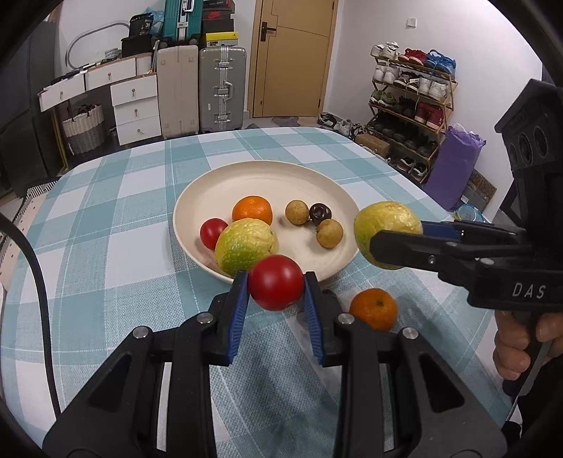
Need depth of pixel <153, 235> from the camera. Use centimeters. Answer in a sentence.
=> The range from the camera to pixel <153, 235> is 24.4 cm.
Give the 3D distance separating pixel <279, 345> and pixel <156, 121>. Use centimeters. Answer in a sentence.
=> A string stretched from pixel <279, 345> to pixel <156, 121> would measure 184.6 cm.
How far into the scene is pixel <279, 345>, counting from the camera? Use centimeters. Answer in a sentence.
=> The photo places pixel <279, 345> at a depth of 16.6 cm.
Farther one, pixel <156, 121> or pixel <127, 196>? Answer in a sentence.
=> Of pixel <156, 121> and pixel <127, 196>, the one farther from the camera is pixel <156, 121>.
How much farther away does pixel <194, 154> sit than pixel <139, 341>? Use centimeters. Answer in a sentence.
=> Along the depth axis, pixel <194, 154> lies beyond pixel <139, 341> by 35.5 cm.
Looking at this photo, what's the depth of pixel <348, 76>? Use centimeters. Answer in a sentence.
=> Seen from the camera, pixel <348, 76> lies at a depth of 206.1 cm.
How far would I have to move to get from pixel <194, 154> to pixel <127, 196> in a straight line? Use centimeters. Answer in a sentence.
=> A string stretched from pixel <194, 154> to pixel <127, 196> would measure 17.0 cm.
